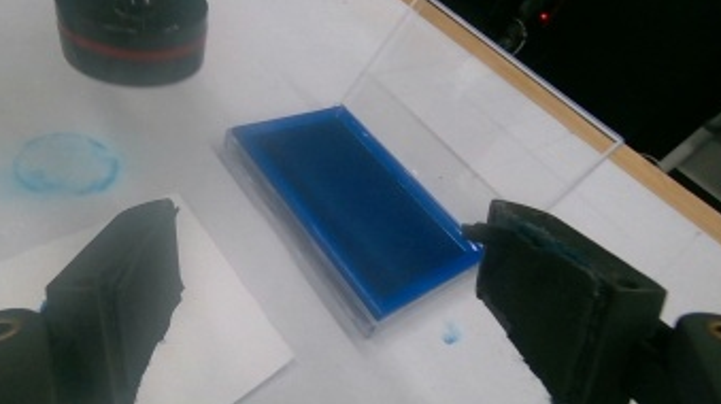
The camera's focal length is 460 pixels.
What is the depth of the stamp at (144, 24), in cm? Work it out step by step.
Physical size ≈ 4.9 cm
Endpoints: (58, 24), (207, 24)
Size in pixels = 207 − 58 = 149 px
Distance from the camera = focal length × physical size / size in pixels = 460 × 4.9 / 149 = 15.1 cm
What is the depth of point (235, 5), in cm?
39.3
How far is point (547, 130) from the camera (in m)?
0.393
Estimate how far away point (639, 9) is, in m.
1.390
